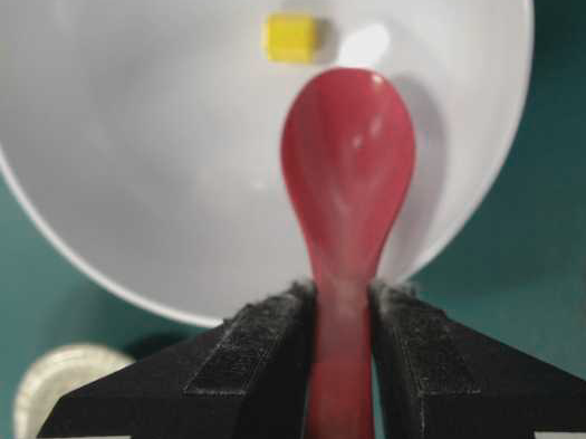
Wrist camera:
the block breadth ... 1.7 centimetres.
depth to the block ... 21.7 centimetres.
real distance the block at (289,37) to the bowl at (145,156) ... 5.8 centimetres.
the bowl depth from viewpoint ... 22.5 centimetres.
